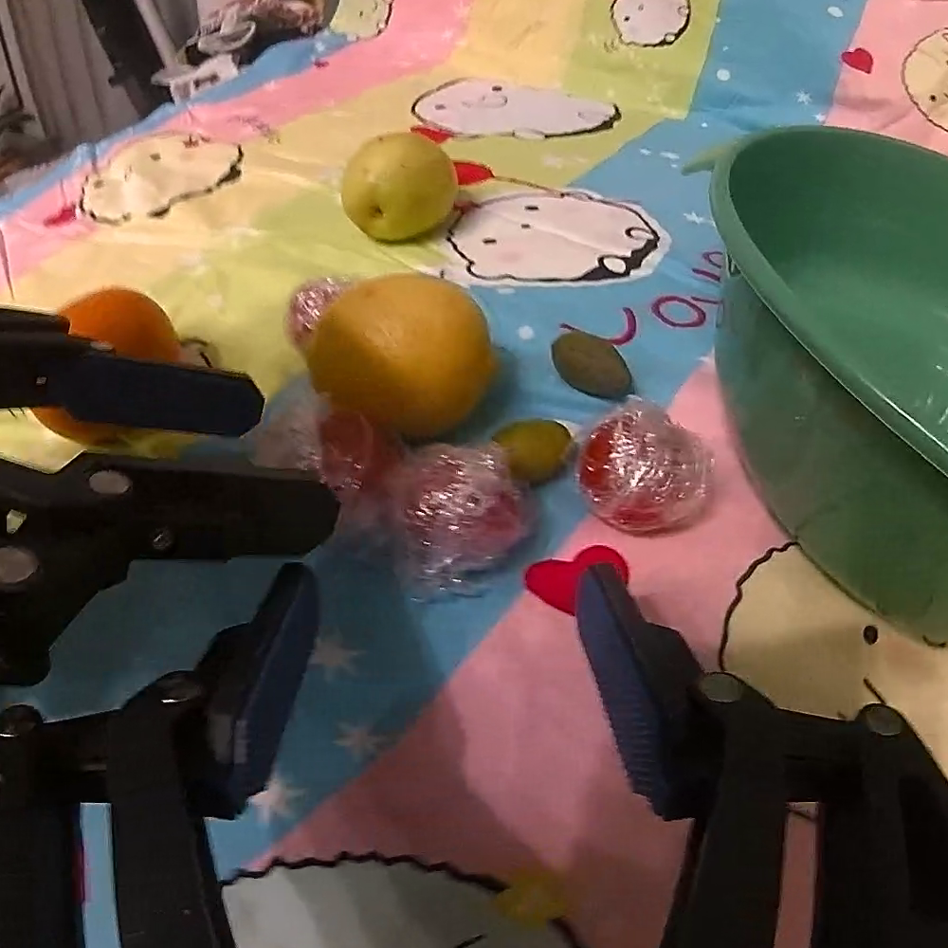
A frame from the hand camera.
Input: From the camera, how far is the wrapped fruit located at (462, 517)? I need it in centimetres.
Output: 13.7 centimetres
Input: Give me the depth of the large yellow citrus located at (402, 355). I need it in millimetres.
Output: 163 millimetres
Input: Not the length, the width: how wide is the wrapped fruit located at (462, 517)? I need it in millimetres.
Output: 33 millimetres
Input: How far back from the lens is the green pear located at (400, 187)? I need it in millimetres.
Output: 253 millimetres
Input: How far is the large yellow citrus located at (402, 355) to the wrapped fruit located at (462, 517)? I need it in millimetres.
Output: 51 millimetres
